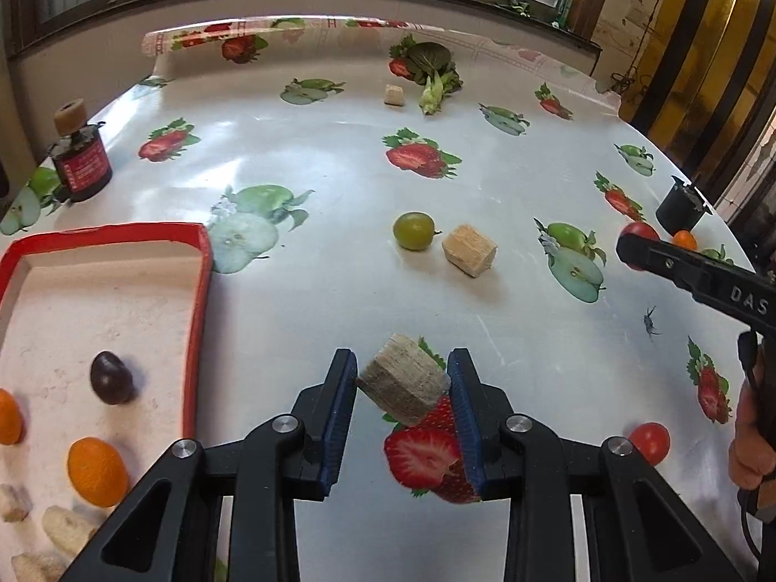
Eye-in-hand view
How far does the tray at x=115, y=295 sit from the green grape at x=413, y=230? Answer in a sentence. Answer: The tray at x=115, y=295 lies at a distance from the green grape at x=413, y=230 of about 0.207m.
How wide is the green grape at x=413, y=230 from the gripper's point of view? Answer in a sentence. Answer: The green grape at x=413, y=230 measures 0.028m across.
